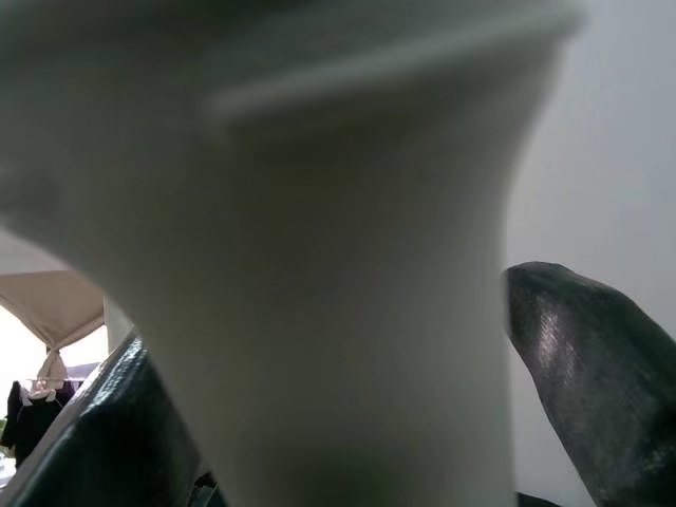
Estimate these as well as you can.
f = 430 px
Input: Can you tell how far pixel (115,444) is from the camera? A rough figure will do.
Output: 6 cm from the camera.
Input: Can you tell how far pixel (124,85) is from the camera? A rough figure will do.
Output: 9 cm from the camera.
Input: Can you tell how far pixel (567,413) is from the camera? A rough figure will do.
Output: 7 cm from the camera.
Input: Can you tell how far pixel (185,43) is from the camera? A rough figure will do.
Output: 10 cm from the camera.
Input: Can you tell how far pixel (226,111) is from the camera? A rough figure will do.
Output: 9 cm from the camera.
Input: Can you tell how far pixel (151,45) is from the camera? A rough figure will do.
Output: 9 cm from the camera.
Input: How far does the camera sit from pixel (523,292)? A rough figure will do.
Output: 7 cm from the camera.
